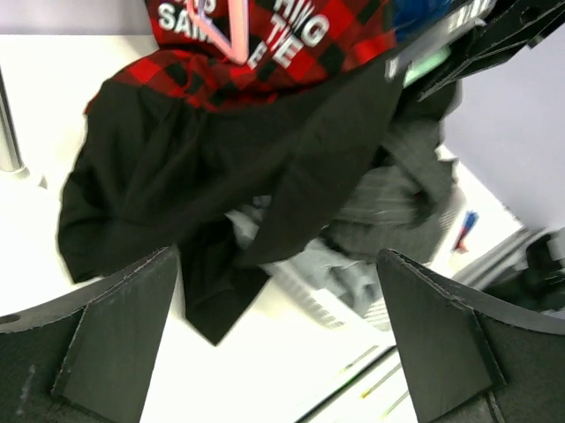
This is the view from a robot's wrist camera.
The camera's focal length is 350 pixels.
The range from the camera to the point at (153,335) is 12 cm.
The z-distance from the camera to the point at (303,388) is 40 cm.
From the point at (411,253) to the point at (153,335) it is 32 cm.
The point at (214,343) sits 38 cm from the camera.
